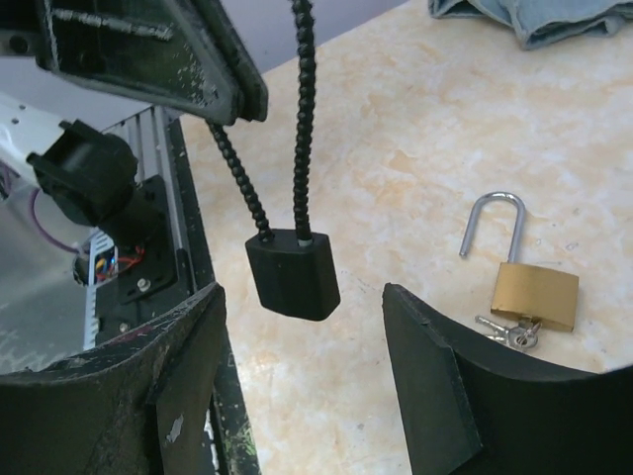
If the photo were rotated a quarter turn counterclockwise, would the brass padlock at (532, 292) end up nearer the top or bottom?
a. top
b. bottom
a
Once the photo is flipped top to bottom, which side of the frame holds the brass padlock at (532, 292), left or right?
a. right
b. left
a
